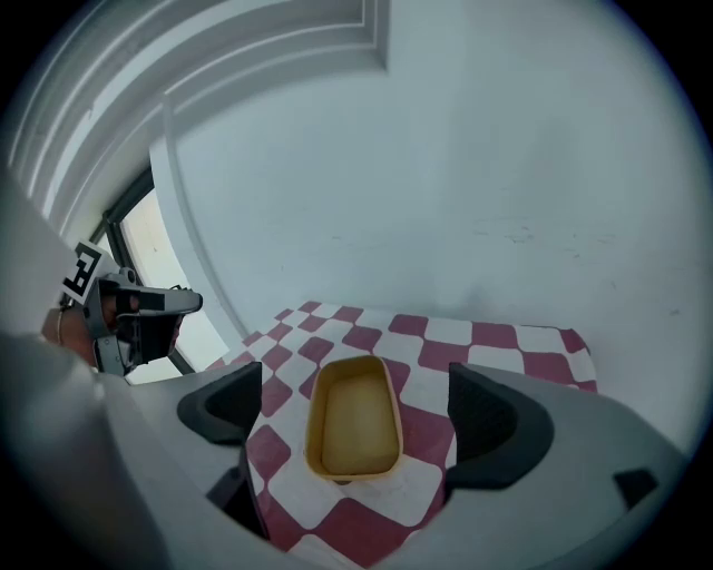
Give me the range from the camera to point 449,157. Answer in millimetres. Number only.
401
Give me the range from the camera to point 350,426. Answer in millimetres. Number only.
195
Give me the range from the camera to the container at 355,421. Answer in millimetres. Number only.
201
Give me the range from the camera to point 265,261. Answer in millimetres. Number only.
606
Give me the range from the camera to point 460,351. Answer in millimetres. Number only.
255
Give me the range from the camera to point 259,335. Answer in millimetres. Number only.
483
